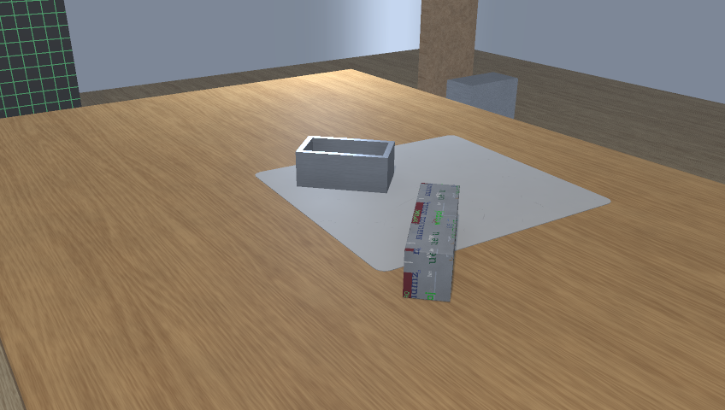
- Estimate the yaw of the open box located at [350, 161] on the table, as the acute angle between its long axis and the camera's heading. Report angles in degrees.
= 80
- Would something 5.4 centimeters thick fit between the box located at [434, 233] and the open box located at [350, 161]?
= Yes.
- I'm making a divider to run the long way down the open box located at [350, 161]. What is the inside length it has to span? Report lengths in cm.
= 12.4
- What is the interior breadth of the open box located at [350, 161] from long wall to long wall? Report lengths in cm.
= 6.4
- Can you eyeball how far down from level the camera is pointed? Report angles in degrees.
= 24
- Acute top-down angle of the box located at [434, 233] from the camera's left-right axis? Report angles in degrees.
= 80
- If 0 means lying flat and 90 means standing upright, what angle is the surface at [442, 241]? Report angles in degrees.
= 0
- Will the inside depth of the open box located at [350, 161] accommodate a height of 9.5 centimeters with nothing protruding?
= No.
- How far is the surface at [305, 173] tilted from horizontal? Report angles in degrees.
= 90
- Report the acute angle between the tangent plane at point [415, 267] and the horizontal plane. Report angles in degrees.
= 90
